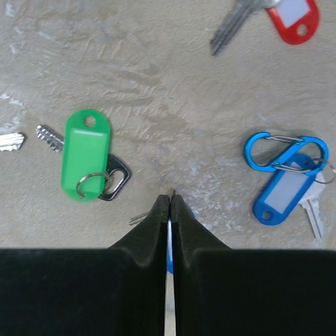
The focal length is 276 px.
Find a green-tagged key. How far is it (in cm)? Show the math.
Pixel: (85, 154)
Endpoints: (81, 200), (89, 109)
Apparent size = √((89 - 81)² + (200 - 109)²) = 91 px
Physical size ≈ 4.8 cm
Distance = focal length × physical size / apparent size = 276 × 4.8 / 91 = 14.6 cm
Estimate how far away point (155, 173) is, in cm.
15.4
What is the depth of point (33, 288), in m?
0.032
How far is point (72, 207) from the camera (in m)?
0.152
